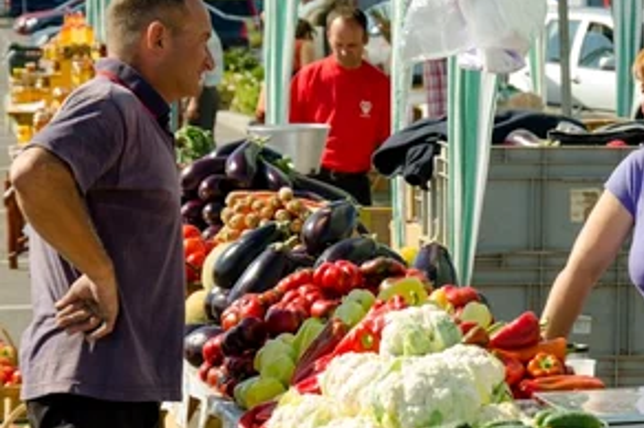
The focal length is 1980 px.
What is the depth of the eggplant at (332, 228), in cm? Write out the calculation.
Opposite edges: (301, 242), (357, 209)
True size: about 24.5 cm
Size in pixels = sqrt((357 - 301)^2 + (242 - 209)^2) = 65 px
Distance = focal length * true size / size in pixels = 1980 * 24.5 / 65 = 746.3 cm
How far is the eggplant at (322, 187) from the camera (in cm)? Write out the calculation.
Opposite edges: (291, 184), (353, 199)
True size: about 29.9 cm
Size in pixels = sqrt((353 - 291)^2 + (199 - 184)^2) = 64 px
Distance = focal length * true size / size in pixels = 1980 * 29.9 / 64 = 925.0 cm
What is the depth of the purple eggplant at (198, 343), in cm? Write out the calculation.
Opposite edges: (217, 324), (191, 364)
True size: about 16.1 cm
Size in pixels = sqrt((217 - 191)^2 + (364 - 324)^2) = 48 px
Distance = focal length * true size / size in pixels = 1980 * 16.1 / 48 = 664.1 cm
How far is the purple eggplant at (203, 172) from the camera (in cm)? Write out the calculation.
Opposite edges: (181, 186), (225, 158)
True size: about 24.3 cm
Size in pixels = sqrt((225 - 181)^2 + (186 - 158)^2) = 52 px
Distance = focal length * true size / size in pixels = 1980 * 24.3 / 52 = 925.3 cm
